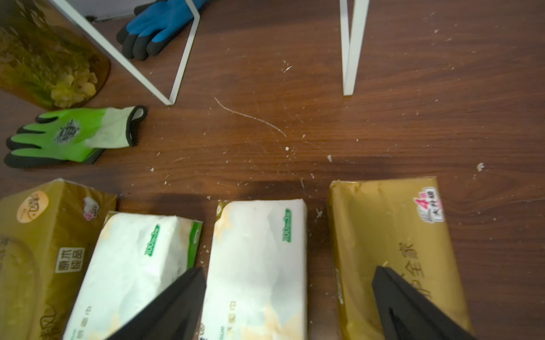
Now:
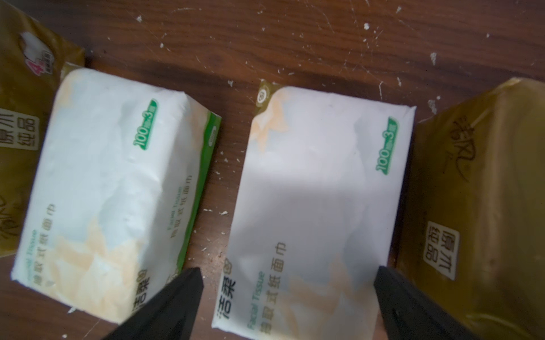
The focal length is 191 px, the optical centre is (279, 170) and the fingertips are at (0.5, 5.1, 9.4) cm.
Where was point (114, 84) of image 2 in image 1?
[135, 219]
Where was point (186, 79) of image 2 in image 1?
[180, 201]
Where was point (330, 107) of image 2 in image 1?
[254, 209]
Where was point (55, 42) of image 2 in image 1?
[100, 197]
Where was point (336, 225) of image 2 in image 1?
[263, 282]
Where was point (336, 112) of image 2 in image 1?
[257, 211]
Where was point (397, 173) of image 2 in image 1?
[297, 240]
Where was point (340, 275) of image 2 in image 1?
[271, 316]
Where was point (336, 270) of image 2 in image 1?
[267, 313]
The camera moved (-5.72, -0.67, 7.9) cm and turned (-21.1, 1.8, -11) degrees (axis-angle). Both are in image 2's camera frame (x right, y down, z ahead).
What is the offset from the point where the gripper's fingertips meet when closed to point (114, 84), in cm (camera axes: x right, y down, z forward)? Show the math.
Match in image 1: (135, 219)
Lens distortion: small, but non-square pixels can throw off triangulation
Estimated depth ~ 12.0 cm
Right of the camera ~ -10.4 cm
Down from the camera ~ -5.1 cm
Offset = (right, down, depth) - fingertips = (-10.4, -5.1, 12.0) - (0.5, 5.1, 9.4) = (-10.9, -10.2, 2.6) cm
Between the fingers? no
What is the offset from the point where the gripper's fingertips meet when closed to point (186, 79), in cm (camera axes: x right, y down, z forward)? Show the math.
Match in image 1: (180, 201)
Lens distortion: small, but non-square pixels can throw off triangulation
Estimated depth ~ 17.9 cm
Right of the camera ~ -8.7 cm
Down from the camera ~ -8.0 cm
Offset = (right, down, depth) - fingertips = (-8.7, -8.0, 17.9) - (0.5, 5.1, 9.4) = (-9.2, -13.1, 8.5) cm
Between the fingers? no
